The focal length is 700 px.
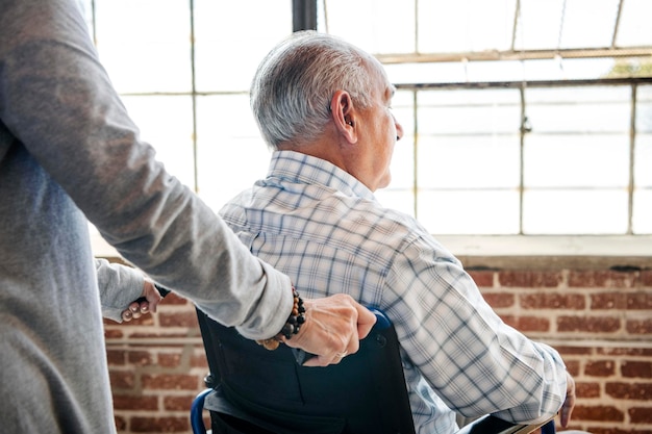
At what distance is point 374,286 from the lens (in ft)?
4.20

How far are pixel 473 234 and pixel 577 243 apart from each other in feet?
1.49

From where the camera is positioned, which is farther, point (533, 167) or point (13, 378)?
point (533, 167)

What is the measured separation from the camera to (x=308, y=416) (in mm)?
1299

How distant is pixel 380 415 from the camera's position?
1.25 metres

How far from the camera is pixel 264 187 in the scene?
1.57 metres

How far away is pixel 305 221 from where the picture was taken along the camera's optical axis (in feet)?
4.65

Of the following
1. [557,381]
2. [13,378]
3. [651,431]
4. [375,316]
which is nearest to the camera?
[13,378]

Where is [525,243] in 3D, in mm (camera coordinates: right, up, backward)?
(878, -115, -3102)

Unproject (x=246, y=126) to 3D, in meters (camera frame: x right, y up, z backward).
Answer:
(-0.37, 0.42, -3.27)

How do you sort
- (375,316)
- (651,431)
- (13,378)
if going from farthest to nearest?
(651,431) > (375,316) > (13,378)

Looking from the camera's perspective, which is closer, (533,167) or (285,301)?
(285,301)

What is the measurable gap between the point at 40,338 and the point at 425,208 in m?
2.53

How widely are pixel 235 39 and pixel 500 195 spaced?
1.42 metres

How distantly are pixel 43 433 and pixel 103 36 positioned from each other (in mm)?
2794

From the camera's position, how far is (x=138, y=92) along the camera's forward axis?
3303 mm

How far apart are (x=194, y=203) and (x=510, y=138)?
100 inches

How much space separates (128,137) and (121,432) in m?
2.69

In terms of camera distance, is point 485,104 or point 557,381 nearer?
point 557,381

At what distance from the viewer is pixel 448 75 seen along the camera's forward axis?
10.4 ft

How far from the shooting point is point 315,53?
1.50 meters

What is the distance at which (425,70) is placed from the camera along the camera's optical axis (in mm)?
3213

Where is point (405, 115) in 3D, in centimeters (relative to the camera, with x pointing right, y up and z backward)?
(36, 46, -318)
